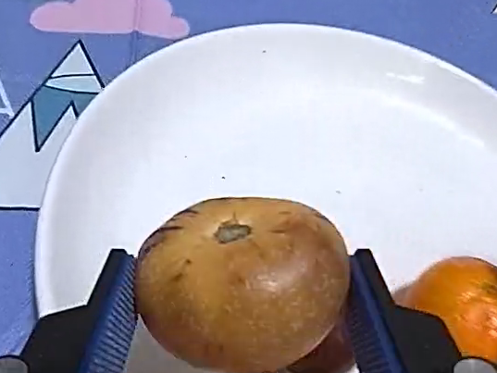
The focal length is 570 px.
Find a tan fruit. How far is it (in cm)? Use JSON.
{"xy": [239, 285], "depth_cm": 10.1}
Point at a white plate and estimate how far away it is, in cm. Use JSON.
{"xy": [409, 152], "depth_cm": 27.2}
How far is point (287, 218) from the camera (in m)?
0.113
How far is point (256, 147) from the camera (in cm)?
25.0
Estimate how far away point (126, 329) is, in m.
0.106
